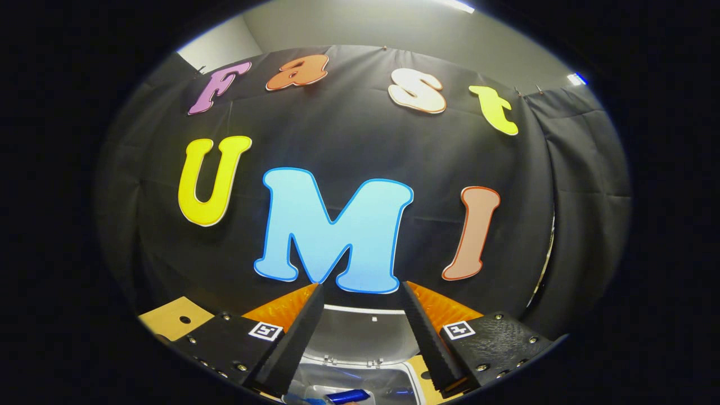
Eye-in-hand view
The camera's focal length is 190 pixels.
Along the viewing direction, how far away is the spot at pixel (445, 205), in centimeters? 39
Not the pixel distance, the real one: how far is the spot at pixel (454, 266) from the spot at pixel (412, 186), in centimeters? 27
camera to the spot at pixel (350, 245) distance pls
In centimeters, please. 36
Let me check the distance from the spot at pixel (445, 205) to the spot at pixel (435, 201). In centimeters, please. 3
